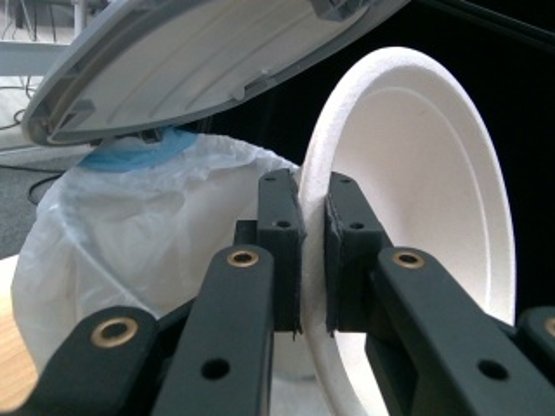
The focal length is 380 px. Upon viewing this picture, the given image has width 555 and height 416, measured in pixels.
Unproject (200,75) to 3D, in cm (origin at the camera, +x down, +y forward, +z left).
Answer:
(-8.1, 22.9, 4.7)

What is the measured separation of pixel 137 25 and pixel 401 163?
14.0cm

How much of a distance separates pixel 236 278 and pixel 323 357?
4.0cm

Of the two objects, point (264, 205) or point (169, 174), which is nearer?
point (264, 205)

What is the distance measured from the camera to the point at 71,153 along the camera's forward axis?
1.738 m

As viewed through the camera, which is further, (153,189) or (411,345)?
(153,189)

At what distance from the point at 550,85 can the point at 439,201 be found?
0.929 metres

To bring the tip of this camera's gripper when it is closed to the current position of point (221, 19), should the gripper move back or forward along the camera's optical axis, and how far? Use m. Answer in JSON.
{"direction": "forward", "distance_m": 0.064}

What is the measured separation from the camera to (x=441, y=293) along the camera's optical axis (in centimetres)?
6.5

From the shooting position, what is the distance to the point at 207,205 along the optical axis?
0.982 feet

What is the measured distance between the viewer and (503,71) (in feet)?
3.076

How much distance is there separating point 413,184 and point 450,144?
27 mm

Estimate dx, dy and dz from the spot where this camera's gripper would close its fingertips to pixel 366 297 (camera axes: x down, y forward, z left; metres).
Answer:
(0.025, -0.022, -0.015)

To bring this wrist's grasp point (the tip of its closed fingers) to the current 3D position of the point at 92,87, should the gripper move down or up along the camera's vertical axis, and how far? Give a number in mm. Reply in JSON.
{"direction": "up", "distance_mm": 43}

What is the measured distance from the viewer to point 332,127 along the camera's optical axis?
0.109 meters

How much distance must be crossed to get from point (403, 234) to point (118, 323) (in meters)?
0.175

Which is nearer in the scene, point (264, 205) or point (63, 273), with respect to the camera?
point (264, 205)

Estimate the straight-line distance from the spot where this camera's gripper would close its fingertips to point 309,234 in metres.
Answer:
0.016

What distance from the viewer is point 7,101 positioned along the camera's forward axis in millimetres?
1926

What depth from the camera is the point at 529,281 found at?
3.344ft

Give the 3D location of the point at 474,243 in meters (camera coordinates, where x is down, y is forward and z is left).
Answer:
(0.019, 0.200, -0.105)

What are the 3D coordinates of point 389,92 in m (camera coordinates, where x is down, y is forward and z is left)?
(-0.053, 0.173, -0.052)

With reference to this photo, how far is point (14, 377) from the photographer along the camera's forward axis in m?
0.343

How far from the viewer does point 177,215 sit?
0.280 m

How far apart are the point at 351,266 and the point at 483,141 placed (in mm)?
148

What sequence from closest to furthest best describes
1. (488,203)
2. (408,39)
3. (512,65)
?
(488,203)
(512,65)
(408,39)

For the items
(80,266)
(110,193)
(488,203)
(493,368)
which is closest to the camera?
(493,368)
